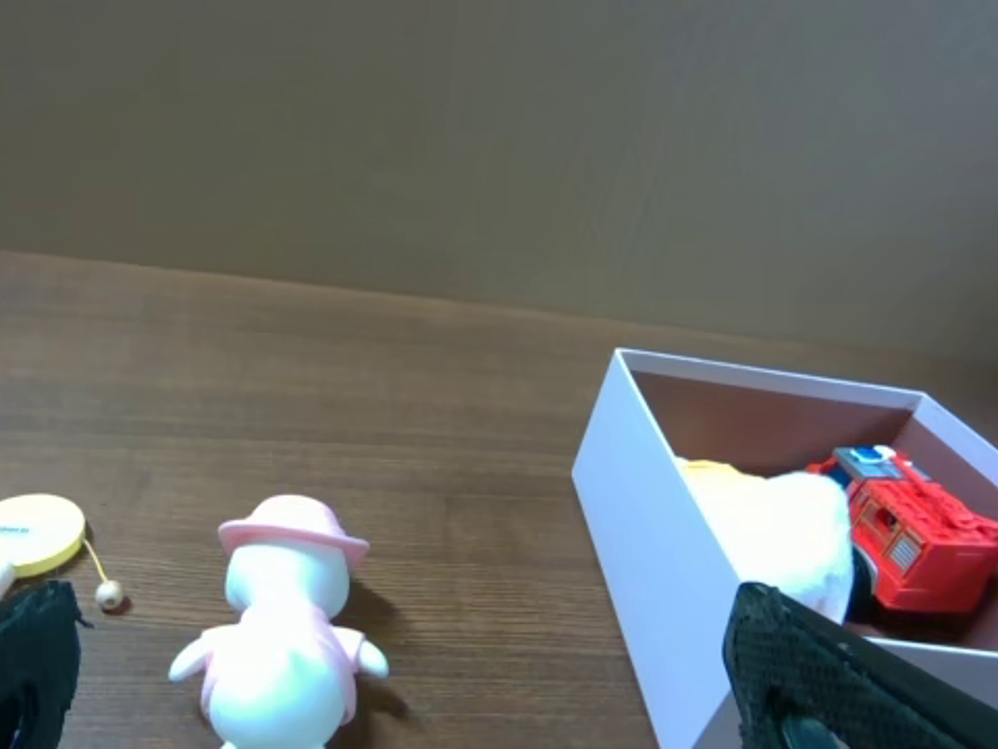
fingers to the red fire truck forward along the gripper's axis: 0.172 m.
the red fire truck horizontal side vs hand: Right.
